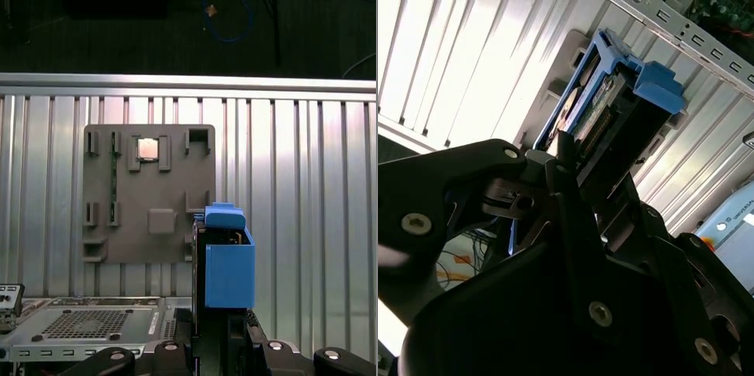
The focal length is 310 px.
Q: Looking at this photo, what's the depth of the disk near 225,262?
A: 12.2cm
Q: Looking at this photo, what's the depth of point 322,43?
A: 135.9cm
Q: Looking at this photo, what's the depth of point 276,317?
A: 47.9cm
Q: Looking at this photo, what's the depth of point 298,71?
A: 134.6cm
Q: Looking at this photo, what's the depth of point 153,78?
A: 50.5cm
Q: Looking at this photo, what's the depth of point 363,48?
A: 136.1cm
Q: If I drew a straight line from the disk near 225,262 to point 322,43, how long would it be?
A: 152.6cm
